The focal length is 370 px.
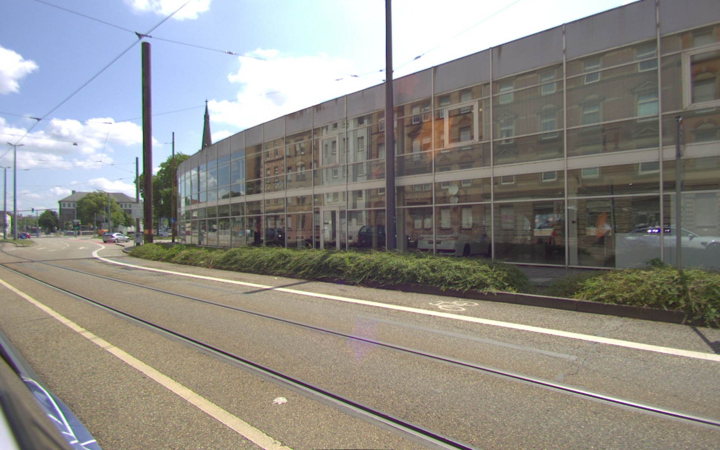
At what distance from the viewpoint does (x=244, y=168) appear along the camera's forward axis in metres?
25.1

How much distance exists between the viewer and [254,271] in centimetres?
1247

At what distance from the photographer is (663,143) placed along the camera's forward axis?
946cm

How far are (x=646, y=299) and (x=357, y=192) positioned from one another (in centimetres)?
1233

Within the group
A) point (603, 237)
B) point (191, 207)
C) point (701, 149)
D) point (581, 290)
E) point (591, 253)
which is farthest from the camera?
point (191, 207)

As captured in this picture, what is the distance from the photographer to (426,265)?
8.62 meters

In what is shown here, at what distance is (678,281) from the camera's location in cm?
581

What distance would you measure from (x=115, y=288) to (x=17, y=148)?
6631 centimetres

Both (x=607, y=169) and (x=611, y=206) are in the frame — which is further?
(x=607, y=169)

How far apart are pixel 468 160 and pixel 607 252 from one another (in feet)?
16.5

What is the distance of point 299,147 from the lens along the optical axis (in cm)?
2032

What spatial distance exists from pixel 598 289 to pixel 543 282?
183 centimetres

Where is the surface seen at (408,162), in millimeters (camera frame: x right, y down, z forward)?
(2112, -2293, 14448)

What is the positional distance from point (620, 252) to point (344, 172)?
10.5 m

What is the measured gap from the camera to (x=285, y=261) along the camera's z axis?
11.9 metres

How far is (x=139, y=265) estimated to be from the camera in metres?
16.1

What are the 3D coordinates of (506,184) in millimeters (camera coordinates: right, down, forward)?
(5333, -1349, 13115)

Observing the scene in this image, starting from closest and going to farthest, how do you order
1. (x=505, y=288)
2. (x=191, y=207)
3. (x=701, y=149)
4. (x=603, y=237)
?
1. (x=505, y=288)
2. (x=701, y=149)
3. (x=603, y=237)
4. (x=191, y=207)

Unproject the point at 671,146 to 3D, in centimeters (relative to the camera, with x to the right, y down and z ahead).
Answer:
(793, -189, 937)

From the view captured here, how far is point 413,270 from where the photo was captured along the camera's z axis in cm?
861

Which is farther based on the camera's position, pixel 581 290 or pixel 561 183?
pixel 561 183

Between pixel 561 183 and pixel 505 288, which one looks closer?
pixel 505 288

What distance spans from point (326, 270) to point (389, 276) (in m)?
2.16
